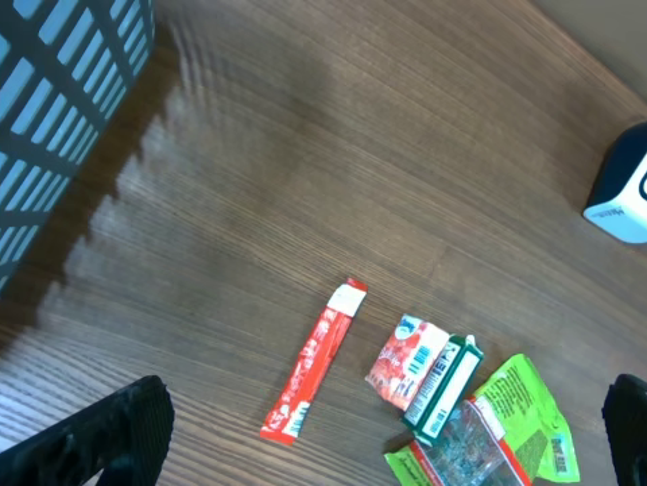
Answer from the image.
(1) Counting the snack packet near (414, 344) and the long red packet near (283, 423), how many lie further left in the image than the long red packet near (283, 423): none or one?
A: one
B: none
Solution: B: none
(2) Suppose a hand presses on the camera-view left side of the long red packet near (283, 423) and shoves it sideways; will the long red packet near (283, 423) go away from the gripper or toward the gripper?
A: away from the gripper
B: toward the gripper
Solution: B: toward the gripper
